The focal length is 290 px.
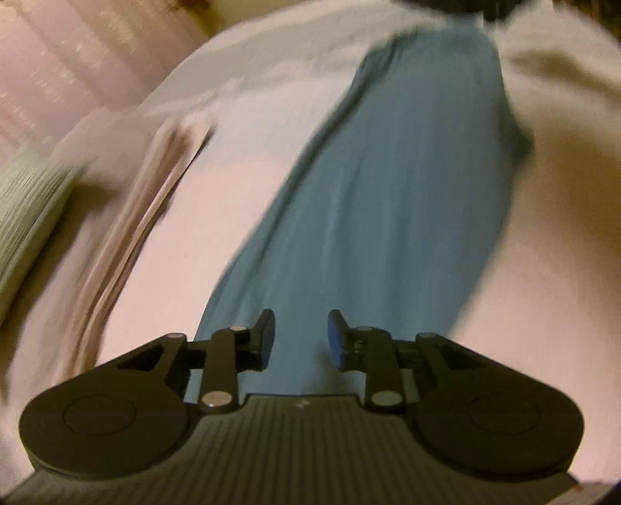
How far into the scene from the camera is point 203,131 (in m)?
0.500

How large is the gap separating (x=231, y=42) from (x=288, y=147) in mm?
751

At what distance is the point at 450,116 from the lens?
25.7cm

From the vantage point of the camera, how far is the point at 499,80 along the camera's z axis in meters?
0.252

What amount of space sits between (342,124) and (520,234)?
0.244 m

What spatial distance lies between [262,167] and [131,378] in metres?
0.334

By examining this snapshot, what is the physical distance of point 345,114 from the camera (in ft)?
1.125

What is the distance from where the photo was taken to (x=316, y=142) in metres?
0.340

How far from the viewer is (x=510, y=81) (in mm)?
248

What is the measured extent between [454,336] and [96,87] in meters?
1.675

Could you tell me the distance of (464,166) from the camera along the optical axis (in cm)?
22.2

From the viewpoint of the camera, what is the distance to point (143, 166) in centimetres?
42.7

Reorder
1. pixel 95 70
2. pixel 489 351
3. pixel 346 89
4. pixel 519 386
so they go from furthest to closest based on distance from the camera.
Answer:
1. pixel 95 70
2. pixel 346 89
3. pixel 489 351
4. pixel 519 386

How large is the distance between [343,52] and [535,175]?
0.410 meters

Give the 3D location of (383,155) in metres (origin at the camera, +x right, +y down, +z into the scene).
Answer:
(0.081, -0.098, 0.274)

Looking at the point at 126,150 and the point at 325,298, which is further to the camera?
the point at 126,150

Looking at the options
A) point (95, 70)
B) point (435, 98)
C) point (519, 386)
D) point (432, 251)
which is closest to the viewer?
point (519, 386)

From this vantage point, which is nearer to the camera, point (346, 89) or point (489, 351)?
point (489, 351)

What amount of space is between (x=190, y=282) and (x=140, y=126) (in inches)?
13.16

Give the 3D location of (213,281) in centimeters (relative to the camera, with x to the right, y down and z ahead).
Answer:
(-10.1, 3.2, 31.3)

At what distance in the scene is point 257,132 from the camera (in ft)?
1.363

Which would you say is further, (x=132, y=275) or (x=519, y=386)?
(x=132, y=275)

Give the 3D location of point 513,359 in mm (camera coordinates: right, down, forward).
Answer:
(138, 70, 143)
